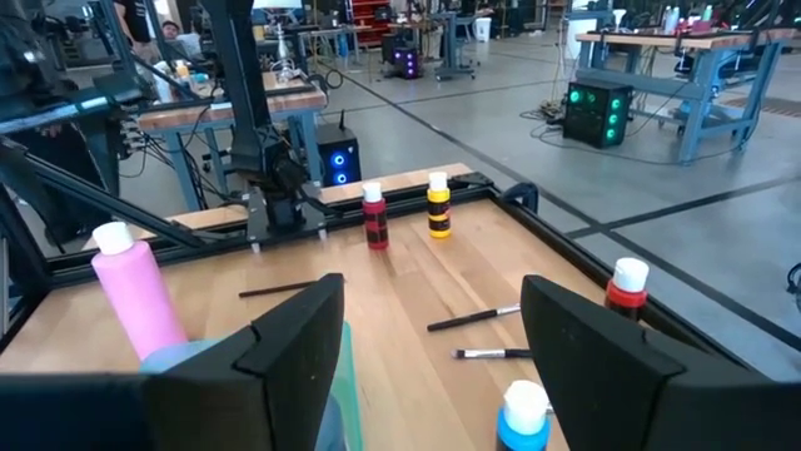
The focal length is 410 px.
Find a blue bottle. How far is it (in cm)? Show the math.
Position in the image: (523, 424)
Endpoints: (498, 415), (546, 415)
Size in pixels = 546 − 498 = 48 px
Real size ≈ 3.1 cm
Depth = focal length × real size ÷ size in pixels = 410 × 3.1 ÷ 48 = 26.5 cm
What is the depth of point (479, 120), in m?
4.23
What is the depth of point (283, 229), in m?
0.66
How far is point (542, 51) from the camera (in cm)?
639.3
